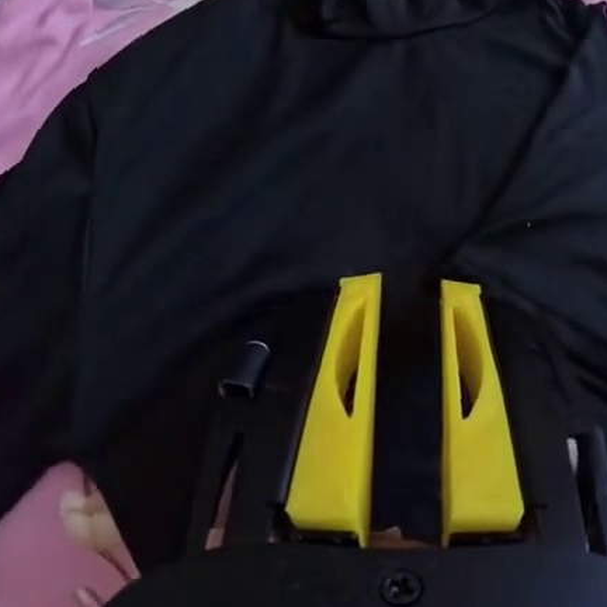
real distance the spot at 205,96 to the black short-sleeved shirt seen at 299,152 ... 6cm
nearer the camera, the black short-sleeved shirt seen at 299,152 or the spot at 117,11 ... the black short-sleeved shirt seen at 299,152
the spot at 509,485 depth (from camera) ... 6cm
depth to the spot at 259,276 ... 18cm
